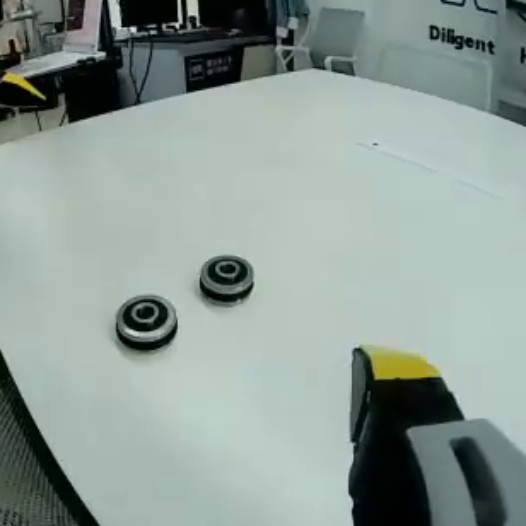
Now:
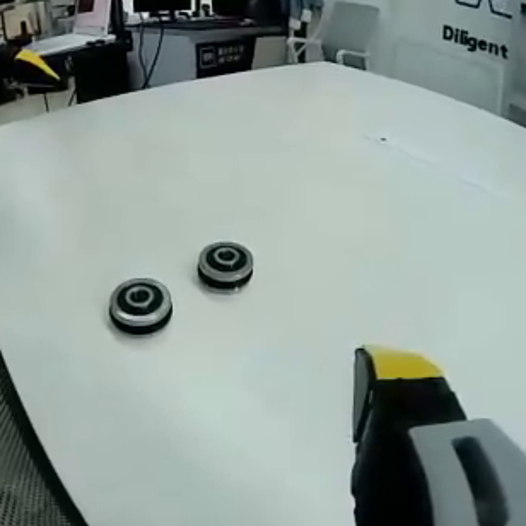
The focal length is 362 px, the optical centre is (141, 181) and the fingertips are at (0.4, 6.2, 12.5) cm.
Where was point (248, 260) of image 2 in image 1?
[249, 272]
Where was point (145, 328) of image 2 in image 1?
[151, 343]
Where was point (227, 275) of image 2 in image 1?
[229, 288]
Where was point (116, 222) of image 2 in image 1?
[116, 240]
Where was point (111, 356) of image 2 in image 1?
[119, 371]
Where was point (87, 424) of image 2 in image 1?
[99, 438]
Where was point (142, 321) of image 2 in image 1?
[148, 337]
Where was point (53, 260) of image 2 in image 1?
[56, 279]
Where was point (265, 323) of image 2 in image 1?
[265, 334]
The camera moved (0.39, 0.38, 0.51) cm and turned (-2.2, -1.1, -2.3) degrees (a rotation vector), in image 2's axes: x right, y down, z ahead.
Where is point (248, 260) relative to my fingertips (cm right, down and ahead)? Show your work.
Same point in image 1: (249, 272)
Lens distortion: small
Corrected for the turn = (249, 272) rotated by (2.2, 1.1, 2.3) degrees = (252, 262)
Parallax in x = 252 − 248 = 4 px, too small to triangulate
Estimated depth ≈ 26.2 cm
Right of the camera ≈ 8.1 cm
Down from the camera ≈ 6.0 cm
Offset = (right, down, depth) − fingertips = (8.1, 6.0, 26.2) − (0.4, 6.2, 12.5) = (7.7, -0.2, 13.7) cm
Would the fingertips close on that exact spot? no
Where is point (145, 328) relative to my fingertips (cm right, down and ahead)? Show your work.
Same point in image 1: (151, 343)
Lens distortion: too large to triangulate
Estimated depth ≈ 22.1 cm
Right of the camera ≈ 0.3 cm
Down from the camera ≈ 9.5 cm
Offset = (right, down, depth) − fingertips = (0.3, 9.5, 22.1) − (0.4, 6.2, 12.5) = (-0.1, 3.3, 9.6) cm
Would the fingertips close on that exact spot? no
